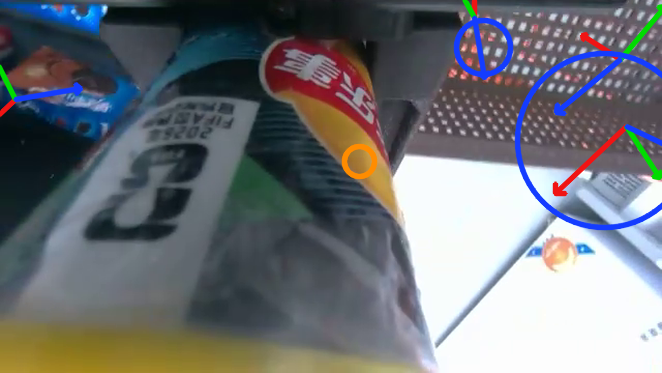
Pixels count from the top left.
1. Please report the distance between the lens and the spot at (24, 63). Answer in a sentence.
The spot at (24, 63) has a depth from the camera of 456mm.
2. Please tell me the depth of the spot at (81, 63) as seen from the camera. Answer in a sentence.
Seen from the camera, the spot at (81, 63) lies at a depth of 492mm.
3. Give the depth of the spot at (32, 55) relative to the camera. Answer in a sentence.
From the viewpoint of this photo, the spot at (32, 55) is 467mm away.
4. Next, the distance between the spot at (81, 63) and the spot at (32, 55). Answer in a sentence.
Measured point to point, the spot at (81, 63) and the spot at (32, 55) are 55mm apart.
